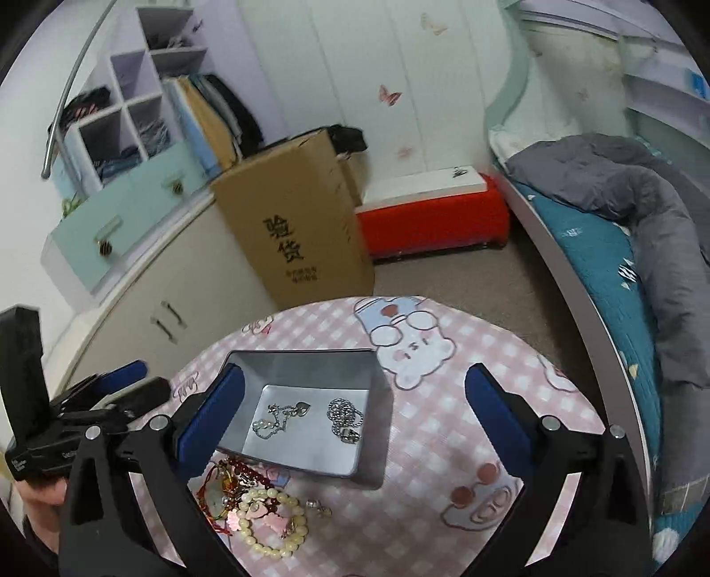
distance between point (314, 233) and the tin at (311, 355): 87.9 centimeters
distance between point (202, 267) and point (577, 291): 126.8 centimeters
distance between point (450, 347) and point (260, 184): 90.2 centimeters
distance between point (551, 405) and point (230, 276): 113.1 centimeters
camera depth of the tin at (311, 355): 21.5 centimeters
